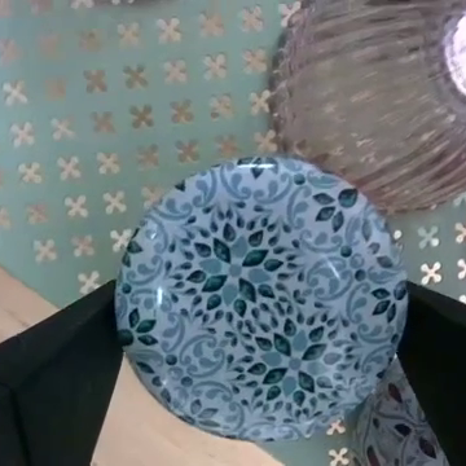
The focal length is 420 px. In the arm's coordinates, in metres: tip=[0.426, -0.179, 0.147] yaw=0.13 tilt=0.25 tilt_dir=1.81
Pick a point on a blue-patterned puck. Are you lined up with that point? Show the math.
Blue-patterned puck: pixel (260, 291)
Where the gripper would land: (268, 305)
Gap right in the image ≈ -0.003 m
Gap up in the image ≈ 0.008 m
Image right, in the arm's axes = (cos(yaw), sin(yaw)) = (cos(0.13), sin(0.13)) = (0.992, 0.130)
Image up, in the arm's axes = (-sin(yaw), cos(yaw)) = (-0.130, 0.992)
Move = gap right × image right + gap up × image up = -0.003 × (0.992, 0.130) + 0.008 × (-0.130, 0.992) = (-0.004, 0.008) m
New position = tip + move = (0.426, -0.179) + (-0.004, 0.008) = (0.422, -0.171) m
Distance to move = √((-0.004)² + 0.008²) = 0.009 m
Lined up (within 0.02 m)? 0.009 < 0.02, so yes
